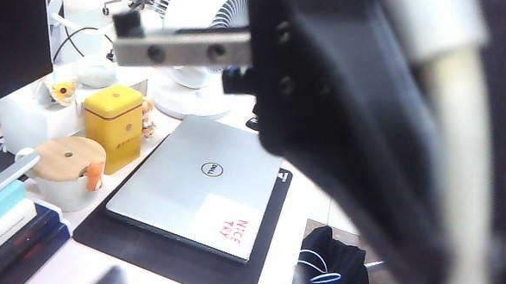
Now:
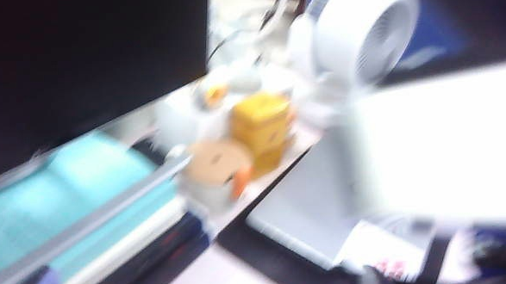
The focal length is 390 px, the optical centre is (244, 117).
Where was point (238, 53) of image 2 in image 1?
[88, 48]
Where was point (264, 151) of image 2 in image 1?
[119, 142]
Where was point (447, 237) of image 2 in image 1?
[284, 198]
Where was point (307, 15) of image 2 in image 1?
[155, 7]
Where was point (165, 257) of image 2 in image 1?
[17, 258]
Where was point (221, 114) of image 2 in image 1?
[72, 110]
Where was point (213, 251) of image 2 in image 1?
[70, 245]
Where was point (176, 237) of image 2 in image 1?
[28, 237]
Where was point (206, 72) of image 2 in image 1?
[52, 69]
